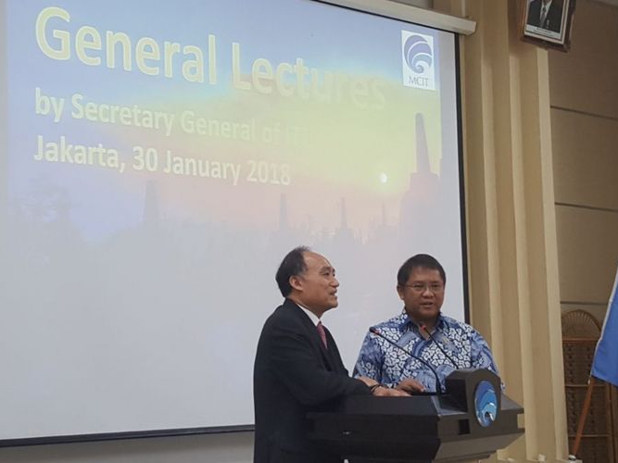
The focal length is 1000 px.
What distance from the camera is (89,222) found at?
14.3 feet

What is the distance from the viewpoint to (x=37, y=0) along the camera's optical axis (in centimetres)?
431

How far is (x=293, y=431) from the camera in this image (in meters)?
2.62

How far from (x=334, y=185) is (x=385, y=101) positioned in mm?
626

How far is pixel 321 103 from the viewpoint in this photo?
527cm

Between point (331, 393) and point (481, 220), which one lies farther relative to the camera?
point (481, 220)

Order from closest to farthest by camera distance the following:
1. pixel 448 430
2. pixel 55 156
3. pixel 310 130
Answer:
pixel 448 430 < pixel 55 156 < pixel 310 130

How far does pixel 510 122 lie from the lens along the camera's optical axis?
6.00m

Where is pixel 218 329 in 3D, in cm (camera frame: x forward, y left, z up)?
(471, 43, -46)

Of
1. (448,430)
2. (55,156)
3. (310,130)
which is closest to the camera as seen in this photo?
(448,430)

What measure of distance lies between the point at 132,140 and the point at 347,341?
1563mm

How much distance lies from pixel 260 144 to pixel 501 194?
5.81 feet

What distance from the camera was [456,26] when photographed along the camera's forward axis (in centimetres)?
594

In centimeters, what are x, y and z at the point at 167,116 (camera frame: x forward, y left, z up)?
(463, 65, 53)

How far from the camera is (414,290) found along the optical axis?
3189 millimetres

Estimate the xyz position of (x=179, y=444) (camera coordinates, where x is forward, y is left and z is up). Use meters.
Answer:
(4.60, 0.60, -0.98)

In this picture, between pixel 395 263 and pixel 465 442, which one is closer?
pixel 465 442

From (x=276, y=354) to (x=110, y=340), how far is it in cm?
188

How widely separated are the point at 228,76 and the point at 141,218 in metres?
0.86

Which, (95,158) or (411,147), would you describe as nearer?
(95,158)

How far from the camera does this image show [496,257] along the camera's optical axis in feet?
19.7

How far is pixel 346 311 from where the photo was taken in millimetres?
5233

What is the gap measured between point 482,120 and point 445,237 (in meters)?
0.78
